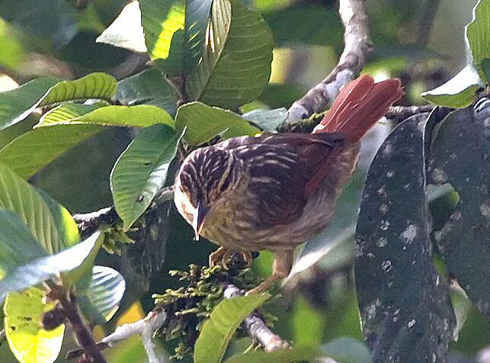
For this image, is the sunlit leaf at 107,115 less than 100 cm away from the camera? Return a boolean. true
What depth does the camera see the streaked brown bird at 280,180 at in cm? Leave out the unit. 67.9
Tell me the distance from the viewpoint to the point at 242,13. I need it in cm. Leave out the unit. 57.3
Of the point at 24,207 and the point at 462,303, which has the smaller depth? point at 24,207
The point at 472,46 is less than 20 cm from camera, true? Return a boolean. false
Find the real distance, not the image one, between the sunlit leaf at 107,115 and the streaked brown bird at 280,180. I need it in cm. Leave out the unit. 17.2
